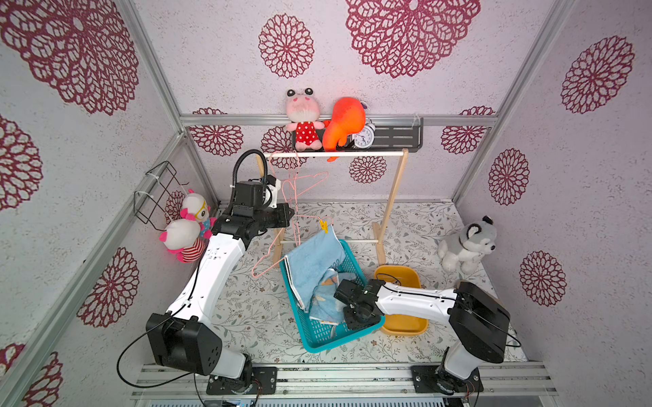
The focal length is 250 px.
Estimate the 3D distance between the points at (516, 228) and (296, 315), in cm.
82.6
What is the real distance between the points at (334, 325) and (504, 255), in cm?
69.8
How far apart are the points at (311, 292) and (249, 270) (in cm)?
30.9
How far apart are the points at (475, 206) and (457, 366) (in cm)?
77.7
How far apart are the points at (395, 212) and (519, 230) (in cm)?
47.4
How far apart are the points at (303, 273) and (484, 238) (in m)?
0.623
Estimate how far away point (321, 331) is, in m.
0.850
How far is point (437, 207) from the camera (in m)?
1.223
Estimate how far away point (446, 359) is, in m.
0.649
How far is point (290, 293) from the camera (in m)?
0.820
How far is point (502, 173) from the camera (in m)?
0.970
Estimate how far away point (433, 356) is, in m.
0.804
